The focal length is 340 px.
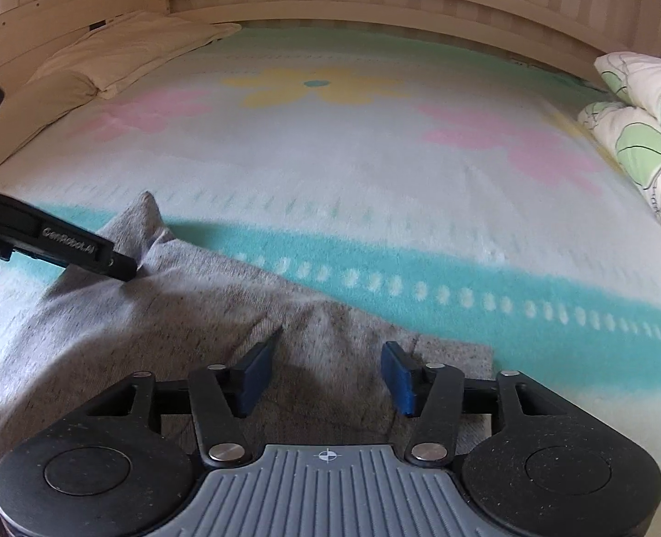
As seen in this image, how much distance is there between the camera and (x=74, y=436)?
5.1cm

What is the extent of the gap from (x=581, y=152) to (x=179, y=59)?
3.243ft

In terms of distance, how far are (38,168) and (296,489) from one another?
62.2 centimetres

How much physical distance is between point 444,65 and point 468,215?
62.3 centimetres

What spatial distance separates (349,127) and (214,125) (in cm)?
19.2

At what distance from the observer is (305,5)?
0.901 m

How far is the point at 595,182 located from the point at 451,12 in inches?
32.37

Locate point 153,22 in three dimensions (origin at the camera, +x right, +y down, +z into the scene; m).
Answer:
(-0.593, -0.834, 0.826)

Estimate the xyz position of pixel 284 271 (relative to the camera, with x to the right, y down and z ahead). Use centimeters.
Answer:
(-3.4, 0.2, 25.3)

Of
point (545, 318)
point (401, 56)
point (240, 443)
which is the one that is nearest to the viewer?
point (240, 443)

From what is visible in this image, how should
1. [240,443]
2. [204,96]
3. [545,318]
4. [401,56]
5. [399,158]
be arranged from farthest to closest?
[401,56] > [204,96] > [399,158] > [545,318] > [240,443]

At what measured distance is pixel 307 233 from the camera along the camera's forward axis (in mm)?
283

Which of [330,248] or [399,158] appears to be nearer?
[330,248]

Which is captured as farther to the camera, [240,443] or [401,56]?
[401,56]

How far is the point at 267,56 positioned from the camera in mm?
716

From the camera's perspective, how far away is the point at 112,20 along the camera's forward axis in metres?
0.758

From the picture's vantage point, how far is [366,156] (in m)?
0.377

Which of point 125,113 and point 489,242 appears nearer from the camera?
point 489,242

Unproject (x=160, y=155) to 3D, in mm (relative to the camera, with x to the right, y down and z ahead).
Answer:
(-217, -146, 386)

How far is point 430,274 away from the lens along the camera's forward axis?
0.834 feet

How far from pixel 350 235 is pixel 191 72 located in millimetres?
662

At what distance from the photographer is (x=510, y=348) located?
8.18 inches

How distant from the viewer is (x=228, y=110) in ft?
1.571
